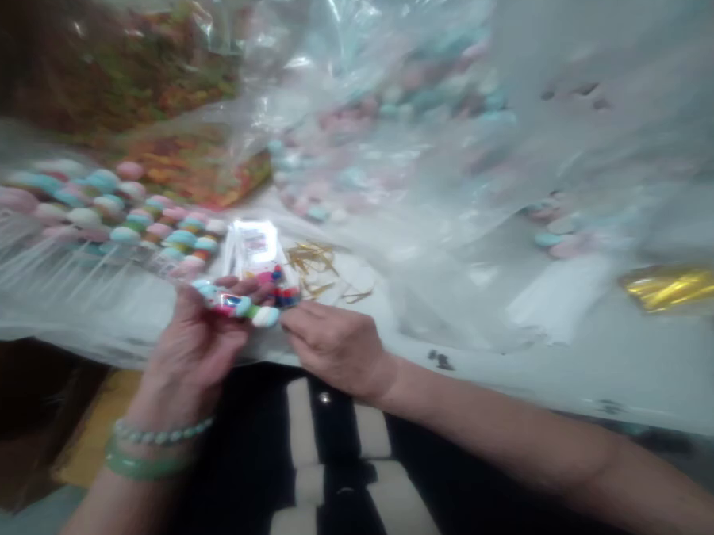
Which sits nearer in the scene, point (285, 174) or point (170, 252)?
point (170, 252)

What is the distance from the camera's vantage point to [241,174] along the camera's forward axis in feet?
1.094

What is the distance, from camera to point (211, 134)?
1.184ft

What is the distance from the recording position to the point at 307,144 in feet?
1.076

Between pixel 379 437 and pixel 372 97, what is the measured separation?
0.482 m

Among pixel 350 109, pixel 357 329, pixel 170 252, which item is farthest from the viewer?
pixel 350 109

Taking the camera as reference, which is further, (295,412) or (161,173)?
(161,173)

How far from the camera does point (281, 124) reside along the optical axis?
322 millimetres

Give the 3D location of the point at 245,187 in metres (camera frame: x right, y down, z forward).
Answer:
(-0.164, -0.154, 0.345)

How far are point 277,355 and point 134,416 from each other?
0.143 m

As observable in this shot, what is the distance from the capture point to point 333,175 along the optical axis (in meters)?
0.341

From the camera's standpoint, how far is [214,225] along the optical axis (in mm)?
322

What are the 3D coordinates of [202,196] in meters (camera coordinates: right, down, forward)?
(-0.219, -0.133, 0.325)

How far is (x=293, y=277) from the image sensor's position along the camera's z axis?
12.93 inches

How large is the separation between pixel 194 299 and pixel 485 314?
13.21 inches

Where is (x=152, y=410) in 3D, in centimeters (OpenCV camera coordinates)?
(-16.0, 14.9, 17.6)

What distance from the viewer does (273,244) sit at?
13.05 inches

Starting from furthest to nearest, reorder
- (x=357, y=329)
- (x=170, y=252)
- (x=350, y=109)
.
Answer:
(x=350, y=109)
(x=170, y=252)
(x=357, y=329)

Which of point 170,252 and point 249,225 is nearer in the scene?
point 170,252

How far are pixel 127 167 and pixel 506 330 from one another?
1.834ft

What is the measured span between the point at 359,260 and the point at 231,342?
0.661 feet

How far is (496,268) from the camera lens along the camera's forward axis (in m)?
0.368

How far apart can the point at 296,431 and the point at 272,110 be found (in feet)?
1.584
